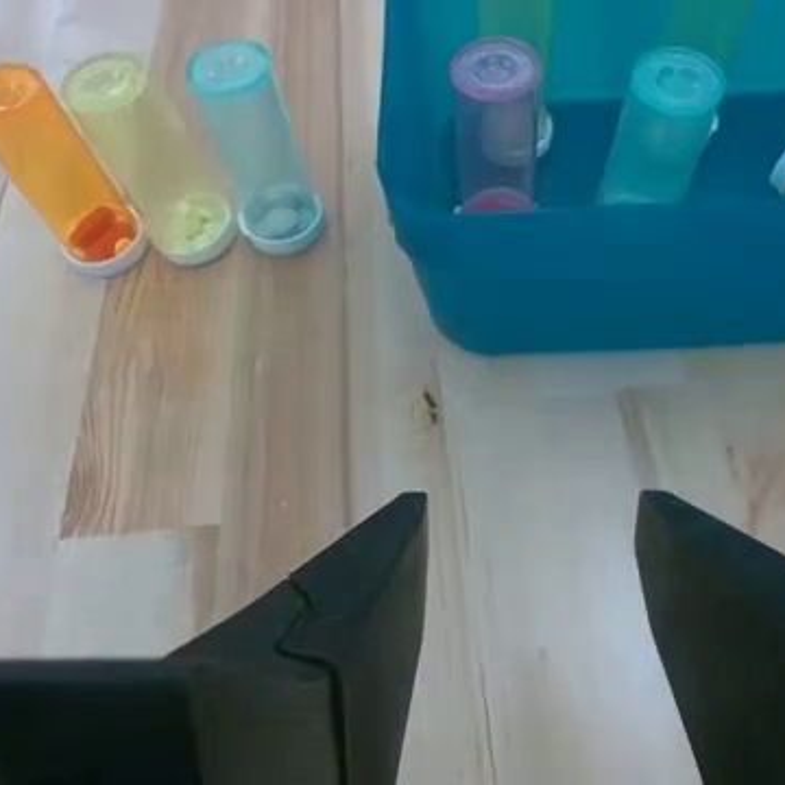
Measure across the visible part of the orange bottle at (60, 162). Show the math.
True size ~ 2.3 cm
Edge pixels: (21, 191), (85, 145)
Apparent size = sqrt((85 - 21)**2 + (191 - 145)**2) = 79 px
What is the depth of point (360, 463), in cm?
19.7
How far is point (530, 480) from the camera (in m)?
0.192
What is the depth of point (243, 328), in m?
0.220
